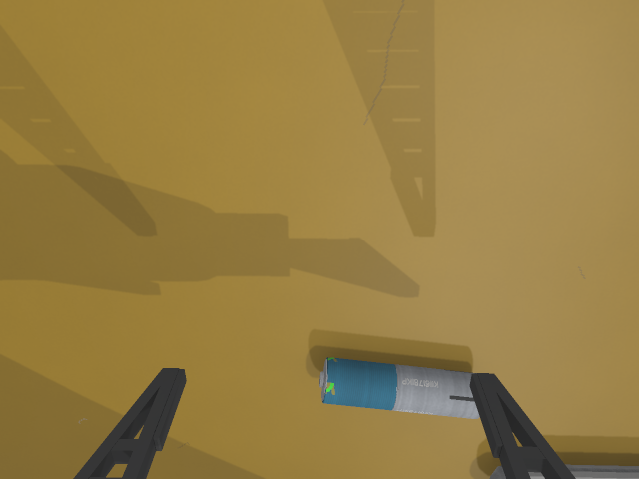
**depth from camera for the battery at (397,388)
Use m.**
Maybe 0.149 meters.

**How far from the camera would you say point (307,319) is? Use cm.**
15.2 centimeters or so.

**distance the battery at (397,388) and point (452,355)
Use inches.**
The distance is about 0.9 inches.

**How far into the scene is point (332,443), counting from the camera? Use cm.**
Estimated at 18.1 centimeters.

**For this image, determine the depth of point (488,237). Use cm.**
Estimated at 13.7 centimeters.

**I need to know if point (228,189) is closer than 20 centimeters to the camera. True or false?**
True

